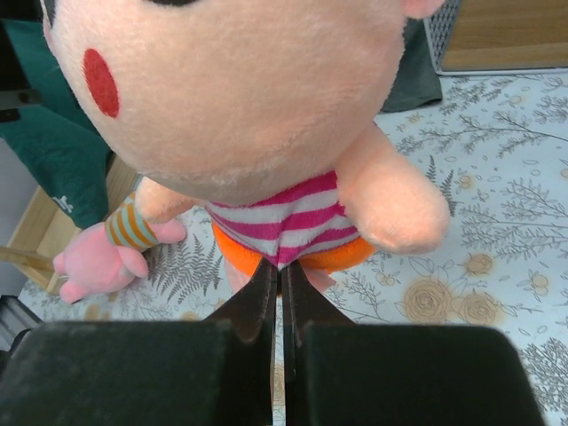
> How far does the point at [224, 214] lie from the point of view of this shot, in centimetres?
11.9 centimetres.
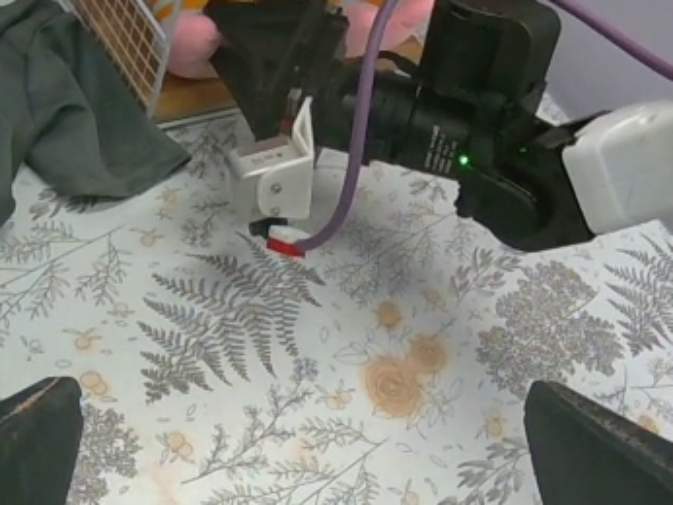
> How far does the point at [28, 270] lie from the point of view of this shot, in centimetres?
45.3 centimetres.
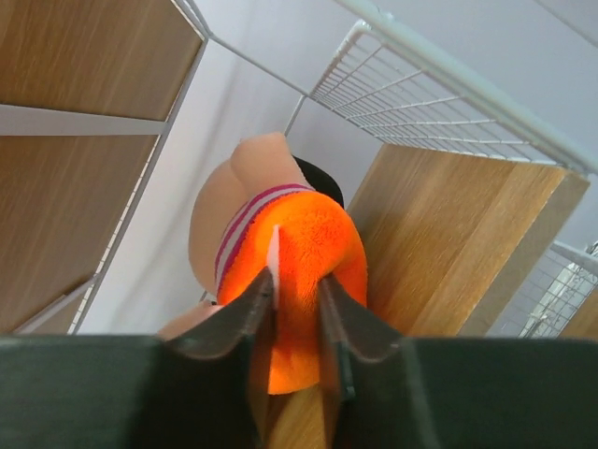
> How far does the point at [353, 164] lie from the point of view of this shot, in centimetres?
35.1 centimetres.
